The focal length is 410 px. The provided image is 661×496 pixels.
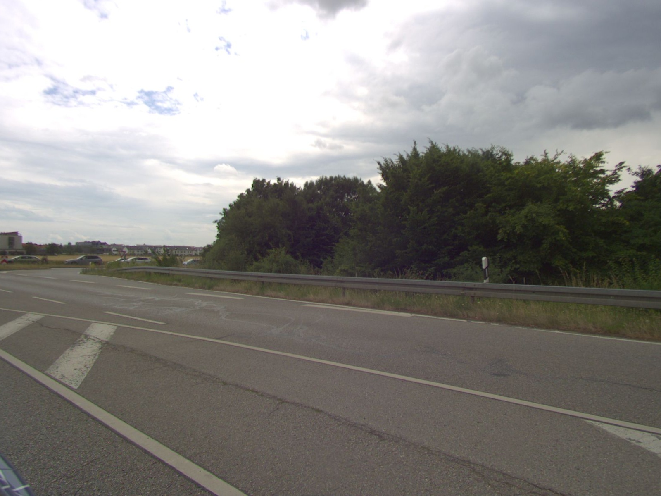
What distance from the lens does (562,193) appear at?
1641cm

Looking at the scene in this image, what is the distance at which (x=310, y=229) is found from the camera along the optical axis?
3028cm

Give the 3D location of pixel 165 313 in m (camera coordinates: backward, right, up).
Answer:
(-10.19, -4.13, -1.59)

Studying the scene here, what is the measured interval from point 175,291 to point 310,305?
7398mm

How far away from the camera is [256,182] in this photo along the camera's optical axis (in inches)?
1666

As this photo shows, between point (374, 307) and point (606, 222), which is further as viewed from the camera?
point (606, 222)

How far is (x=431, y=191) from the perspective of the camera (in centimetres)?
1823

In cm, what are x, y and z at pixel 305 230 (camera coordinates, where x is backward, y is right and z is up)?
(-2949, -178, 122)

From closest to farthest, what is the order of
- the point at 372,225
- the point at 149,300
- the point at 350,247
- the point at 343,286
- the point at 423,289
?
the point at 423,289 < the point at 343,286 < the point at 149,300 < the point at 372,225 < the point at 350,247

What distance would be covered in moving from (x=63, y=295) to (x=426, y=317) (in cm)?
1343

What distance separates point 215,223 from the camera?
37934 millimetres

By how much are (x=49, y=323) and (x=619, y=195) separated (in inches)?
776

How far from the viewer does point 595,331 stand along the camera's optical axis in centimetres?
739

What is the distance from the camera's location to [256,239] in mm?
25983

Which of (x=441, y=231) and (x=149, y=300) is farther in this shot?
(x=441, y=231)

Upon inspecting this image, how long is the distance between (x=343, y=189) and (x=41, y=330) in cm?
3200

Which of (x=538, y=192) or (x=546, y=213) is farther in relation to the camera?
(x=538, y=192)

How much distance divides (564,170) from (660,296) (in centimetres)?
953

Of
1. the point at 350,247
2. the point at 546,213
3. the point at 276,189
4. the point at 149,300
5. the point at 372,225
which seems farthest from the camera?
the point at 276,189

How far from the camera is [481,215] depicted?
16408 mm

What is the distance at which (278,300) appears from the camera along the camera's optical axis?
41.5ft

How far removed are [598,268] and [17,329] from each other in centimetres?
1793

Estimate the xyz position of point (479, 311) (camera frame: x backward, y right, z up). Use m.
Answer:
(-9.16, 3.25, -1.34)
